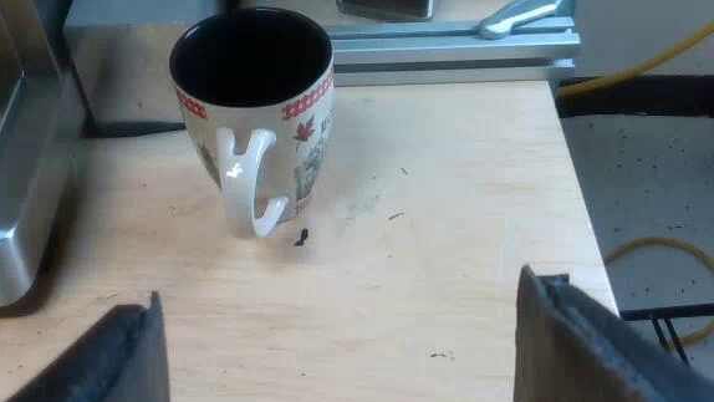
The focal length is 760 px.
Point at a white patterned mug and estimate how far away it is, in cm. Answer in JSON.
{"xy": [254, 117], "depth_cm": 35.6}
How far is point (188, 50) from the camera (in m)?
0.389
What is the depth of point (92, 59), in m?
0.450
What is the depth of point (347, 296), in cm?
40.2
